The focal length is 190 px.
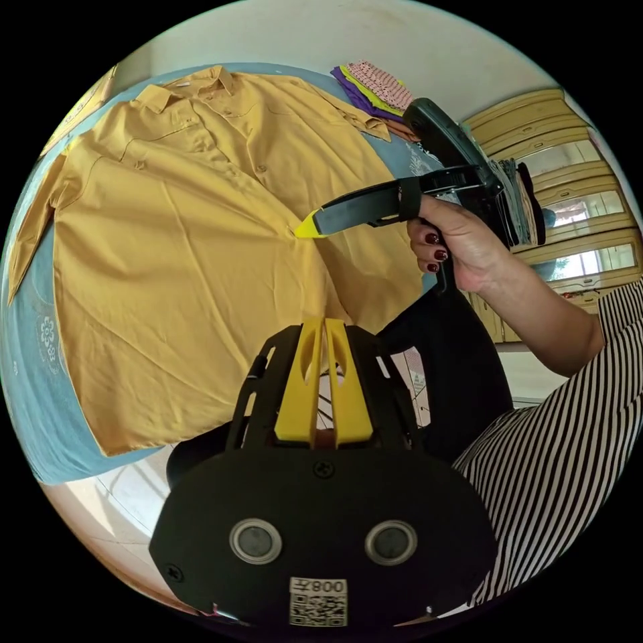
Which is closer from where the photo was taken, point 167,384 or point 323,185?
point 167,384

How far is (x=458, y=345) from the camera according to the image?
1.077 ft

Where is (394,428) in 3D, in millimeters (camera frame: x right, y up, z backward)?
(27, -38, -61)

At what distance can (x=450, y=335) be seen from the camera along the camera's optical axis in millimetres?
344

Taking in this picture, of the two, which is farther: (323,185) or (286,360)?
(323,185)

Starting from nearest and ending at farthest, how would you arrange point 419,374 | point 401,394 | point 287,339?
point 401,394, point 287,339, point 419,374

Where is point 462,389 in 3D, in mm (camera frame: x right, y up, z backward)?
(271, -123, -294)

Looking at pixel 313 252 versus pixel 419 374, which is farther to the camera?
pixel 419 374

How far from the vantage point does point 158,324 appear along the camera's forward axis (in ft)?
0.448

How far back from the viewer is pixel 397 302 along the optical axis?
0.280m

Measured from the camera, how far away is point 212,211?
0.167 meters

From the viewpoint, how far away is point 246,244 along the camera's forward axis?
18.5 centimetres

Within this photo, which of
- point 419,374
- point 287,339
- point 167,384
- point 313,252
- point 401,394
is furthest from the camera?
point 419,374

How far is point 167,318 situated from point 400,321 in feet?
1.439

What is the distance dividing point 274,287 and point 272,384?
0.139m

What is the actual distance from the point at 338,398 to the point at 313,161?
1.113ft

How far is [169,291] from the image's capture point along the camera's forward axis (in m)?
0.143

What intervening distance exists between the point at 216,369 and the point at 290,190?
23.9cm

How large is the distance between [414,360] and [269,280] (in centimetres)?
112.2

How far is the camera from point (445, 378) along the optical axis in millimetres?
326

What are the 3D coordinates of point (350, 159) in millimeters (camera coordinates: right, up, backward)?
(53, 320, -273)

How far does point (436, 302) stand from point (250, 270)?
0.379 metres

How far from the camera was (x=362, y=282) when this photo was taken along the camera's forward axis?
251 millimetres
